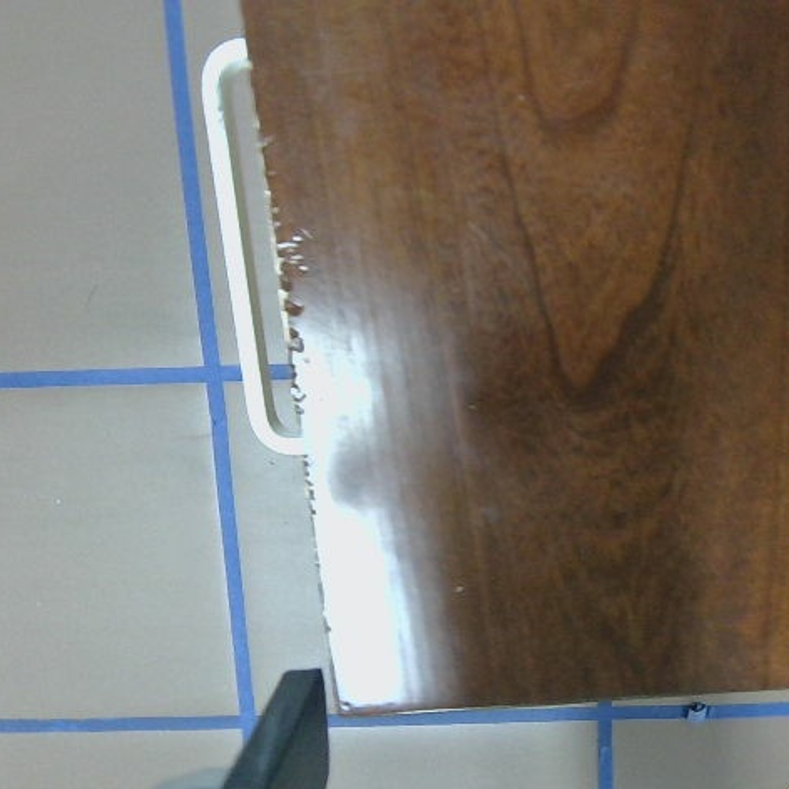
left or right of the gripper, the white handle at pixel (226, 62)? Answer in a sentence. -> Relative to my fingers, the white handle at pixel (226, 62) is on my left.
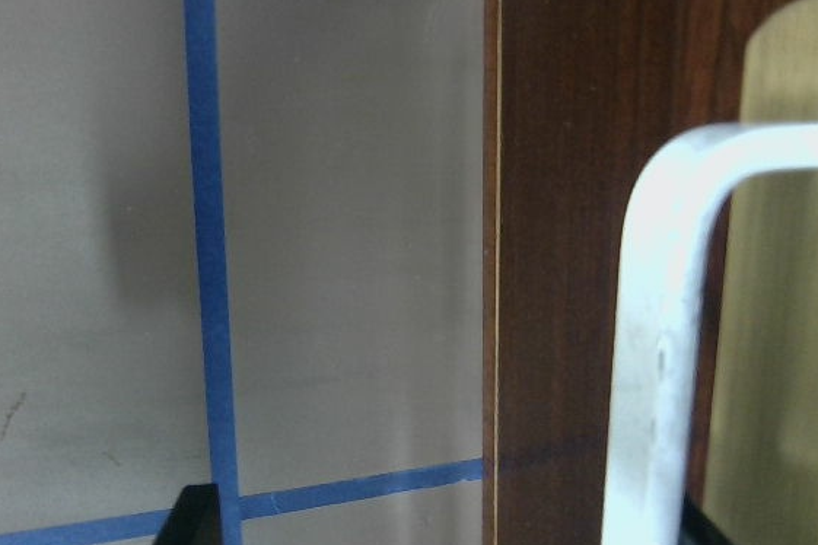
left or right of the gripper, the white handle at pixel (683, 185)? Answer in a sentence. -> Relative to my fingers, the white handle at pixel (683, 185) is on my right.
